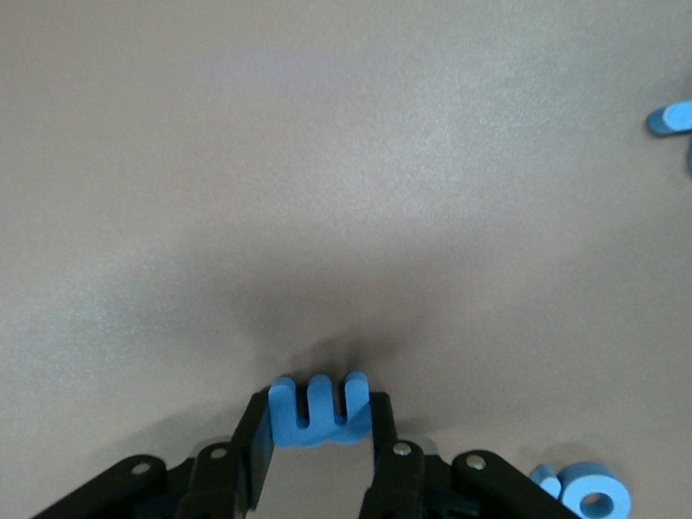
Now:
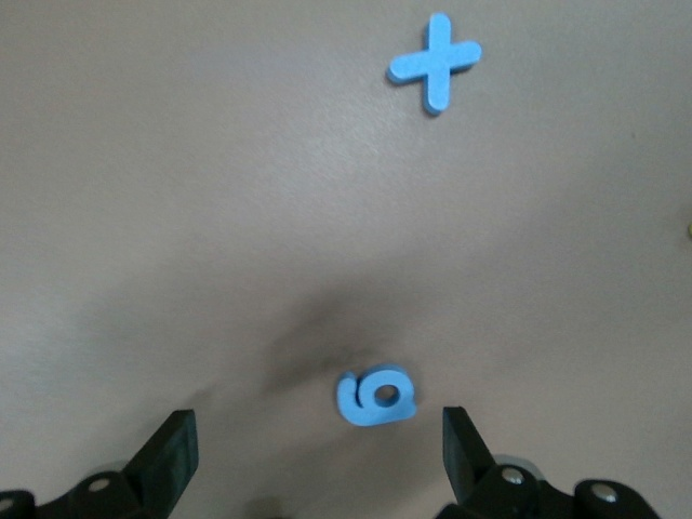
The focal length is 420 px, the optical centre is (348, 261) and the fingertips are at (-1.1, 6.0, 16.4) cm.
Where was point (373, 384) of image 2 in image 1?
[583, 490]
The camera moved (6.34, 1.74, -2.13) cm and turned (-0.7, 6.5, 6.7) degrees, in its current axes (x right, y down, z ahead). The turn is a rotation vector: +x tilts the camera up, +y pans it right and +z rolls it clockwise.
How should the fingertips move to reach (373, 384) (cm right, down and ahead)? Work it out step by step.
Same point in image 1: (583, 490)
Lens distortion: small
With the camera's turn undone = (583, 490) rotated by (0.7, -6.5, -6.7) degrees = (546, 446)
Shift in x = 546 - 373 = 173 px
Pixels from centre = 546 - 348 = 198 px
Depth = (focal length * move right - pixels from centre * move ahead) / shift = (420 * 6.34 - 198 * (-2.13)) / 173 = (2662.8 - (-421.74)) / 173 = 3084.54 / 173 = 17.8 cm
Right of the camera = (x - centre x) * depth / focal length = (373 - 348) * 17.8 / 420 = 1.1 cm
Down from the camera = (y - centre y) * depth / focal length = (384 - 261) * 17.8 / 420 = 5.2 cm
From the fingertips = (right, down, depth) - fingertips = (1.1, 5.2, 17.8) - (-1.1, 6.0, 16.4) = (2.2, -0.8, 1.4) cm
If I closed now, would that point be between the fingertips? maybe
